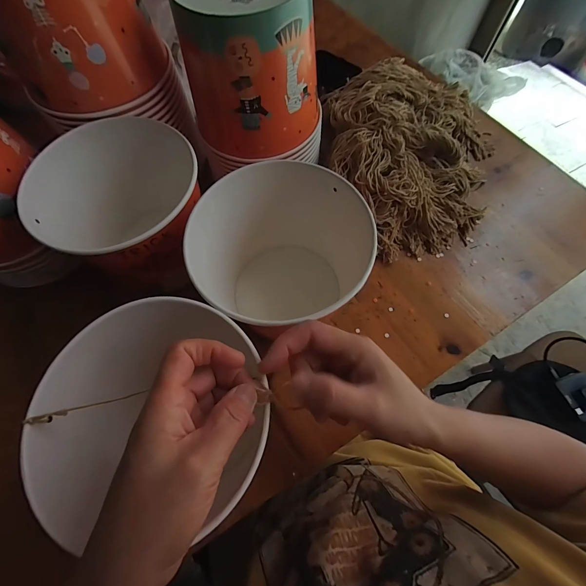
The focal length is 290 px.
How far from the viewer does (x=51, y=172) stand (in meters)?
0.283

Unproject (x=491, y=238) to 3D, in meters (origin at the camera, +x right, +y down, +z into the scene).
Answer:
(0.265, -0.073, 0.389)

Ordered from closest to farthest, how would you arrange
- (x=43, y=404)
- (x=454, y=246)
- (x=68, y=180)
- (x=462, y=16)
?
(x=43, y=404)
(x=68, y=180)
(x=454, y=246)
(x=462, y=16)

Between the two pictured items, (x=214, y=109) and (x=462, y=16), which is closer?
(x=214, y=109)

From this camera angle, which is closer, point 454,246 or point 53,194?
point 53,194

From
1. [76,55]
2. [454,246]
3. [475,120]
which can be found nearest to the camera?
[76,55]

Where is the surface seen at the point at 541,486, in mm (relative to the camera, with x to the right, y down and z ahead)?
(217, 169, 253)

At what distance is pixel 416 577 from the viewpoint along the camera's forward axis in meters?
0.199

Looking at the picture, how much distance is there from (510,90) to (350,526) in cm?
122.0

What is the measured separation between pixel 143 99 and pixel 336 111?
24.3 centimetres

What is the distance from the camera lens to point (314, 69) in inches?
12.67

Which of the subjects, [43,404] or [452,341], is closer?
[43,404]

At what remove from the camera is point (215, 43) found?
253 millimetres

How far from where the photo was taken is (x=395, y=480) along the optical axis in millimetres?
305

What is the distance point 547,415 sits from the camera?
57.2 centimetres

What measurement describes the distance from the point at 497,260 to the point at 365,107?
0.874 feet

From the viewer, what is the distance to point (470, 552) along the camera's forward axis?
20.4cm

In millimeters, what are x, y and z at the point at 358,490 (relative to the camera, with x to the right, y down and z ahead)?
(66, 199, 294)

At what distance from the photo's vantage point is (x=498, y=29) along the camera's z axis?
3.435ft

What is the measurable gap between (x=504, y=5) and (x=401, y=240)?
1223 millimetres

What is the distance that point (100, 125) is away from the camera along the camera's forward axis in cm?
30.4

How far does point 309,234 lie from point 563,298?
48.43 inches

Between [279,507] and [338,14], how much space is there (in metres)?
0.857
